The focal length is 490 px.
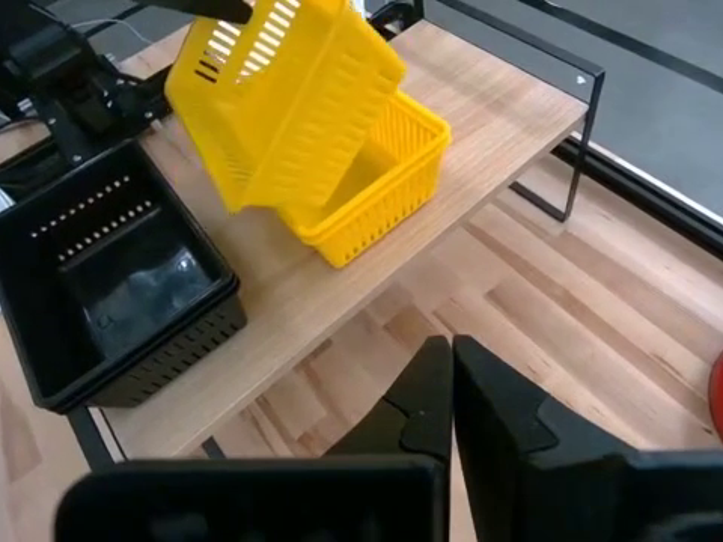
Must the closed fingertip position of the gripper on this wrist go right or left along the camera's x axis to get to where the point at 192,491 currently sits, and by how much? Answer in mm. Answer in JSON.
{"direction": "left", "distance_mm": 33}

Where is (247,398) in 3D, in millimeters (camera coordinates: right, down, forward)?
(-69, 79, 311)

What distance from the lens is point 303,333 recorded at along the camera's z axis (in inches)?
12.64

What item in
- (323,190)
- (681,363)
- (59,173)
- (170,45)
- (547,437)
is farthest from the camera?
(170,45)

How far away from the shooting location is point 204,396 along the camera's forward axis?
0.313 metres

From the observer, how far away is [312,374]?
46.8 cm

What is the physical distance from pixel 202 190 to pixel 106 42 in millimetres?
2512

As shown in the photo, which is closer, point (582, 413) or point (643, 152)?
point (582, 413)

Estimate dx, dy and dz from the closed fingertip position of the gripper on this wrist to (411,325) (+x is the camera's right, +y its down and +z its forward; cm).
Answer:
(2.9, 3.4, 36.3)

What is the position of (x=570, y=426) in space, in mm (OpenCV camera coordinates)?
(28, 21, 64)

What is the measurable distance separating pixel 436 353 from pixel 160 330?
21.2cm

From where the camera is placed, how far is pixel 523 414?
2.65 inches

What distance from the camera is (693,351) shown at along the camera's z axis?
1.293 feet

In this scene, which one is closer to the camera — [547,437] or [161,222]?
[547,437]

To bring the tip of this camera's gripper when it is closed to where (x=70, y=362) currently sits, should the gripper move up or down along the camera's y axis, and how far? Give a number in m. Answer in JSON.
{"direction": "down", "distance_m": 0.034}

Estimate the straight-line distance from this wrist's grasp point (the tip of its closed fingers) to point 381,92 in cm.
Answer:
17.1

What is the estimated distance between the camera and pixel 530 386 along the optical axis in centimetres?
7.7

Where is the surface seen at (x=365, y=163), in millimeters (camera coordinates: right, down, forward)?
(4, -83, 380)

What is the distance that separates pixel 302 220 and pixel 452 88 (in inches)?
8.46

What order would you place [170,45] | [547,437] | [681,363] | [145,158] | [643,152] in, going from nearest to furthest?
1. [547,437]
2. [145,158]
3. [681,363]
4. [170,45]
5. [643,152]

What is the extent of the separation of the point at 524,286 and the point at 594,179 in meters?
0.154

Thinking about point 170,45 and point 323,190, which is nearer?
point 323,190

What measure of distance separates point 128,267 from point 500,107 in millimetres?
306

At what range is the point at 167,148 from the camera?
2.257 ft

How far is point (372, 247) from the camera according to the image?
34.4 cm

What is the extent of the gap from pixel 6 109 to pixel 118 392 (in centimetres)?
74.4

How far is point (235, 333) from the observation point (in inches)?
12.87
